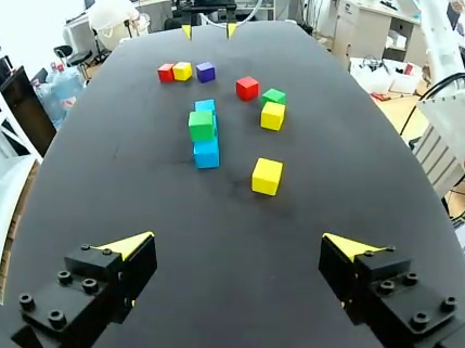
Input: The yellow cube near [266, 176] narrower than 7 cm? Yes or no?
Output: yes
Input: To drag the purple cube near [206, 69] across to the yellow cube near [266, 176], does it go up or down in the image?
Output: down
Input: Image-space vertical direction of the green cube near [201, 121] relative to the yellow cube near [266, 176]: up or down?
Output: up
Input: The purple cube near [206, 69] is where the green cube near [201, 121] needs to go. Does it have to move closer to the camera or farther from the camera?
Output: farther
